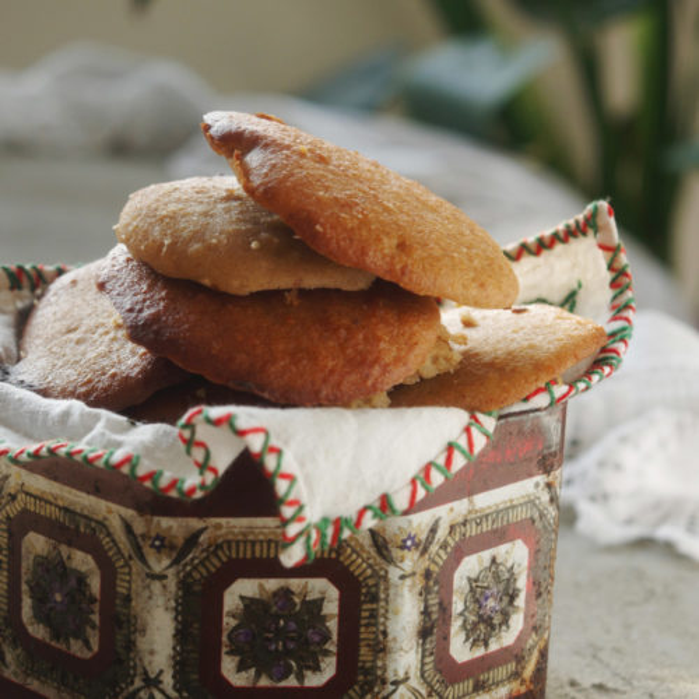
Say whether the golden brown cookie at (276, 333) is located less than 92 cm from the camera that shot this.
yes
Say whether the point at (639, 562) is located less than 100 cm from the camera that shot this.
yes
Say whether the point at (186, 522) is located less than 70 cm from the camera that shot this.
yes
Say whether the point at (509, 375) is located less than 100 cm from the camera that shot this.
yes
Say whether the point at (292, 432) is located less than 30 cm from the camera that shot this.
no
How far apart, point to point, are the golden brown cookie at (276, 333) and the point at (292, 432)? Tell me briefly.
Going straight from the golden brown cookie at (276, 333) to the point at (292, 432) covers 2.8 cm.
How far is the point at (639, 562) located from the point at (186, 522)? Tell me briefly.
Straight-line distance, the point at (639, 562) to the point at (186, 522): 24.8 cm.
